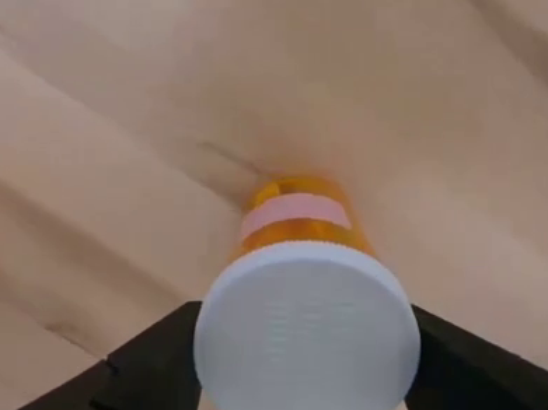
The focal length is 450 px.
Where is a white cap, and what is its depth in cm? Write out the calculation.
Location: (309, 330)
Edges: (195, 341), (419, 341)
Apparent size = 419 − 195 = 224 px
True size ≈ 4.3 cm
Depth = focal length × true size ÷ apparent size = 450 × 4.3 ÷ 224 = 8.6 cm
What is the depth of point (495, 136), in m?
0.136
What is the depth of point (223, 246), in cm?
16.0
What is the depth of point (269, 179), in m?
0.147
